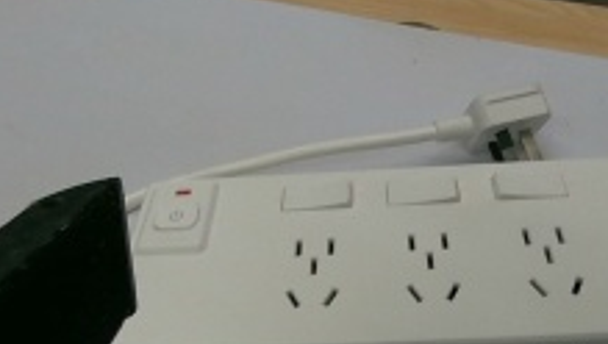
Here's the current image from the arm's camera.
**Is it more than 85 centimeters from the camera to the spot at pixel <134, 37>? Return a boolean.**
false

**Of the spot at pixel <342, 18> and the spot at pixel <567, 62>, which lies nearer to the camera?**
the spot at pixel <567, 62>

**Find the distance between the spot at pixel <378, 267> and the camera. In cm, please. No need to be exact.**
approx. 22 centimeters

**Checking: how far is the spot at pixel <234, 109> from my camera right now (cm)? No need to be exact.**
approx. 35 centimeters

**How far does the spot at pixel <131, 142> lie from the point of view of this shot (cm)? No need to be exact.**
approx. 34 centimeters

